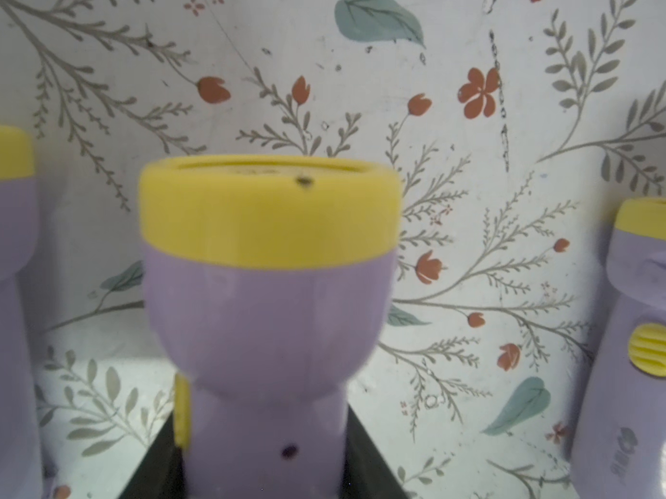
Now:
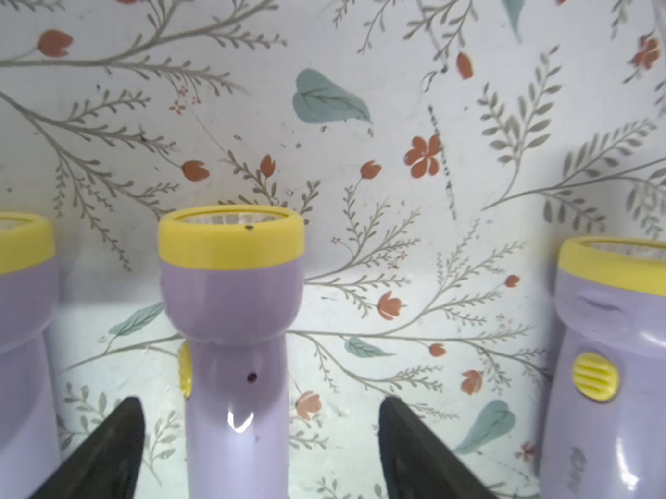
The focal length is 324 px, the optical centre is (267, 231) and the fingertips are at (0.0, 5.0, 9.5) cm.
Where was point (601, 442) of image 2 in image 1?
[657, 422]
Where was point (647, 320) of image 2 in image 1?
out of view
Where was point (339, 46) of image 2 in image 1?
out of view
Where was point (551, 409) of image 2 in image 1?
[590, 388]
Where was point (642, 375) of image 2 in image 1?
out of view
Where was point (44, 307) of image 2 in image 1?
[19, 246]
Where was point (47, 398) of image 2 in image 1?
[22, 361]
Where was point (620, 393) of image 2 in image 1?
out of view
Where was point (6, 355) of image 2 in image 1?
out of view
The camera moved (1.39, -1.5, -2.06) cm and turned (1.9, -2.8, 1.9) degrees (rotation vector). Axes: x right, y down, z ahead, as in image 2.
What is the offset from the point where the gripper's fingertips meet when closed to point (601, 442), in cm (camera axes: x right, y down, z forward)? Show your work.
Same point in image 1: (657, 422)
Lens distortion: small
With the camera's turn undone = (657, 422) rotated by (-1.9, 2.8, -1.9) degrees = (714, 435)
Disparity in x = 714 - 601 = 113 px
Pixels from centre = 714 - 267 = 447 px
Depth = (focal length · move right - pixels from centre · move ahead) / disparity = (324 · 1.39 - 447 · (-2.06)) / 113 = (450.36 - (-920.82)) / 113 = 1371.18 / 113 = 12.1 cm
Right of the camera ≈ 12.6 cm
Down from the camera ≈ 7.4 cm
From the fingertips = (right, down, depth) - fingertips = (12.6, 7.4, 12.1) - (0.0, 5.0, 9.5) = (12.6, 2.4, 2.6) cm
Between the fingers? no
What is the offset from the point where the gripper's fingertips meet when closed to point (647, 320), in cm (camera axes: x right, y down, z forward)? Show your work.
Same point in image 1: out of view, so can't triangulate
Estimated depth ≈ 10.6 cm
Right of the camera ≈ 12.5 cm
Down from the camera ≈ 2.7 cm
From the fingertips = (right, down, depth) - fingertips = (12.5, 2.7, 10.6) - (0.0, 5.0, 9.5) = (12.5, -2.3, 1.1) cm
Between the fingers? no
